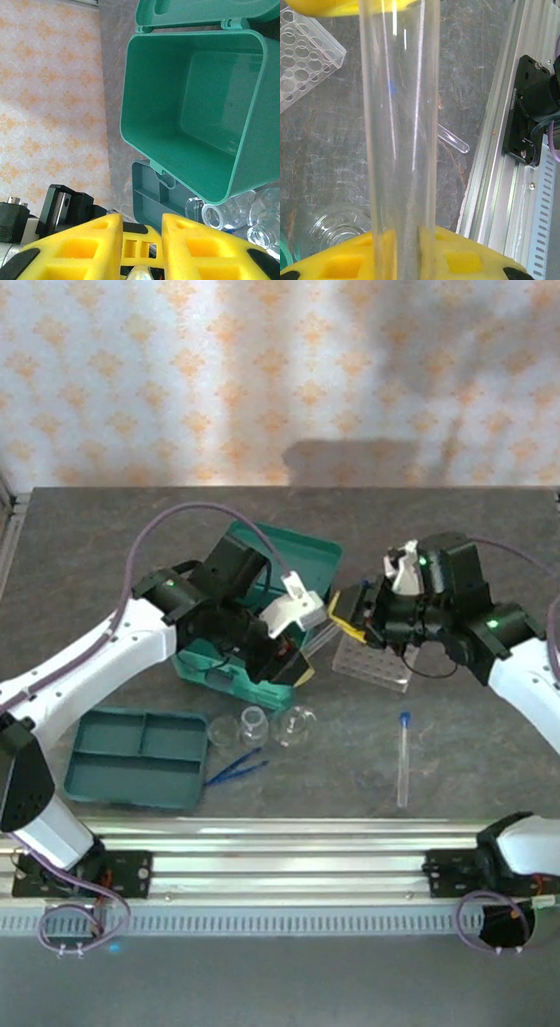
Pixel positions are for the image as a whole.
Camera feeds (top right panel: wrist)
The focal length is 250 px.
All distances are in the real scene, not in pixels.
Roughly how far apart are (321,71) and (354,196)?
145 mm

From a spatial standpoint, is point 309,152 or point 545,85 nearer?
point 309,152

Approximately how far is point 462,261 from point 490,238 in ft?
0.999

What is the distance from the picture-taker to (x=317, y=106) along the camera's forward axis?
0.284 metres

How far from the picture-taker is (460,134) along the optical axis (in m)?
0.368

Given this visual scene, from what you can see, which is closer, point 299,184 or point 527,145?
point 299,184

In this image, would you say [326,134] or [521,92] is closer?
[326,134]

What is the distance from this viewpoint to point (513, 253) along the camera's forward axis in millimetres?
356

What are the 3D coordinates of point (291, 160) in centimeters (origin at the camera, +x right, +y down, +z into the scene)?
(-13.6, 2.2, 25.7)

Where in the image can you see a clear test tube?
(398,132)

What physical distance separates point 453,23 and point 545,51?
0.709 ft

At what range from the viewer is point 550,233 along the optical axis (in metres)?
0.401

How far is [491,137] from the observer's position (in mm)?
394

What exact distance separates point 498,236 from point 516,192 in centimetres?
7.4

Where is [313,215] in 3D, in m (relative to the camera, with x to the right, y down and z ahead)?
(-0.111, 0.079, 0.253)

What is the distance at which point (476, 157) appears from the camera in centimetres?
37.0

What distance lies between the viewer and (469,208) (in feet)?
1.122

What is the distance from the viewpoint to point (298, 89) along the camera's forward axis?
0.270 meters
